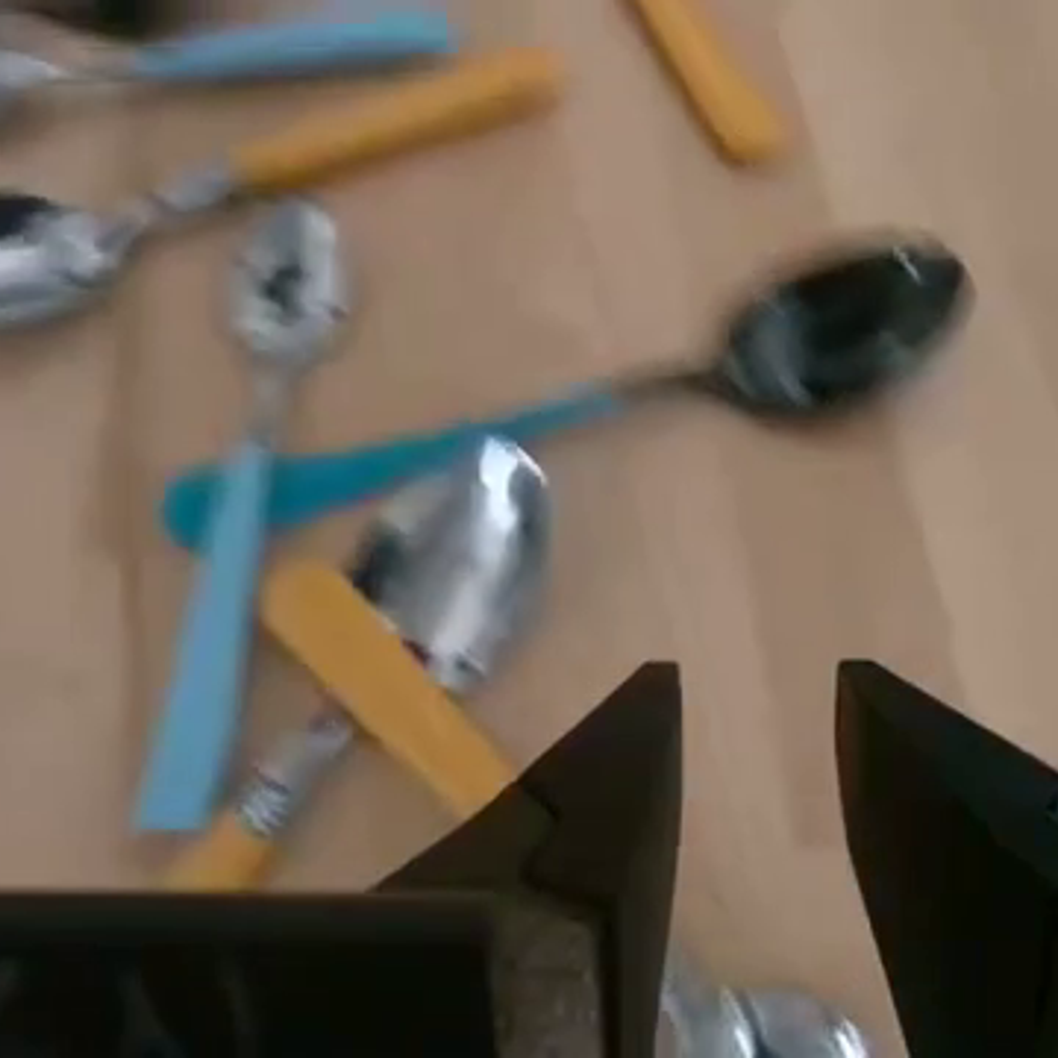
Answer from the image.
> After rotating the image a quarter turn to the left, would the orange handle located at <492, 89> sit below or above the thin blue handle located at <198, 724>? Answer in JSON.
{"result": "above"}
> After turning the picture upside down, would the thin blue handle located at <198, 724> end up nearer the bottom edge than the orange handle located at <492, 89>? Answer in JSON.
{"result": "no"}
> If a robot that mixes up left and right were told to grab the one on the right in this view, which of the orange handle located at <492, 89> or the thin blue handle located at <198, 724> would it grab? Answer in JSON.
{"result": "the thin blue handle"}
